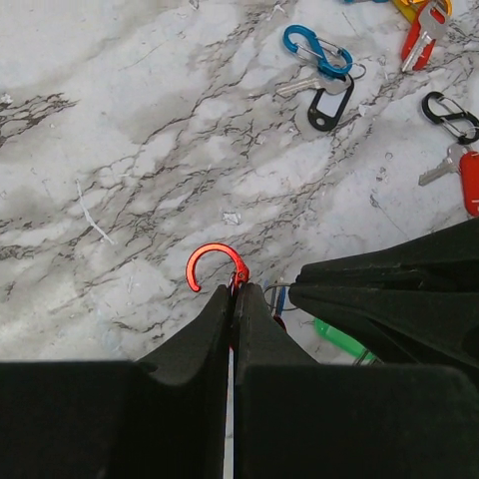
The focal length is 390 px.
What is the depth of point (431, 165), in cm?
28.0
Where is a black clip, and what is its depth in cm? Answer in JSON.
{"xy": [444, 120], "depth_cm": 27.9}
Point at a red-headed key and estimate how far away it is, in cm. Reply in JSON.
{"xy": [428, 29], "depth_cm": 28.0}
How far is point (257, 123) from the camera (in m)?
0.256
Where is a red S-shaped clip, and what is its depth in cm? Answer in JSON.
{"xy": [239, 276], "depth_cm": 14.7}
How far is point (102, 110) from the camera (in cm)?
23.5
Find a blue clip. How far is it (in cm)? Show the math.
Location: (315, 42)
Endpoints: (284, 33), (349, 70)
Size in the image = sqrt((349 - 284)^2 + (70 - 33)^2) = 75 px
True size: about 5.1 cm
Depth = focal length * true size / size in the image = 390 * 5.1 / 75 = 26.5 cm
